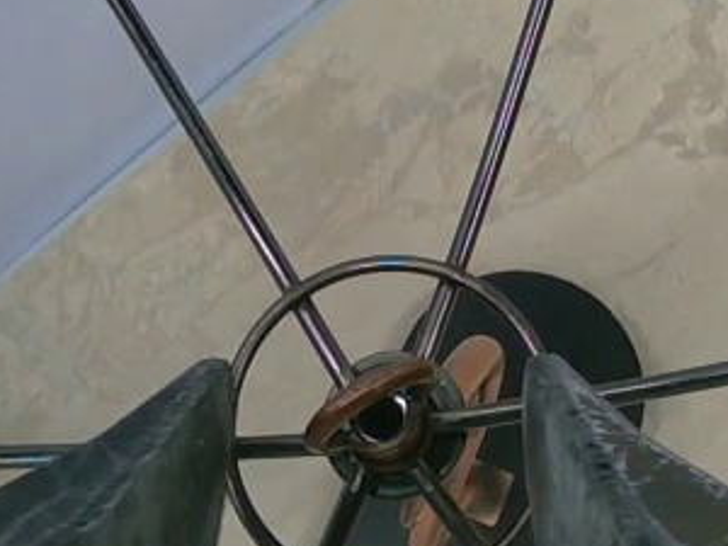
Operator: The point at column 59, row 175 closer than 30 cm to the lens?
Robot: No.
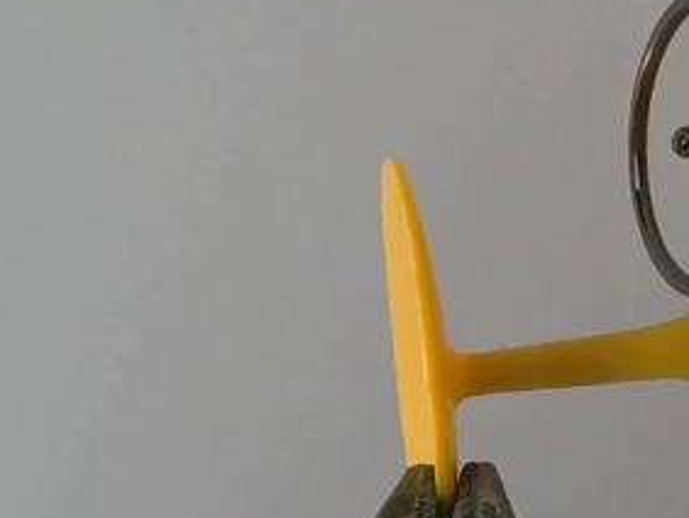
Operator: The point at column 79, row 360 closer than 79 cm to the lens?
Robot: Yes.
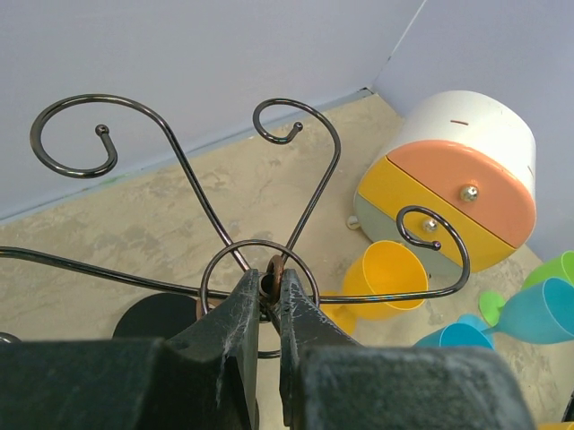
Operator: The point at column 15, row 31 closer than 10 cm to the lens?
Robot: No.
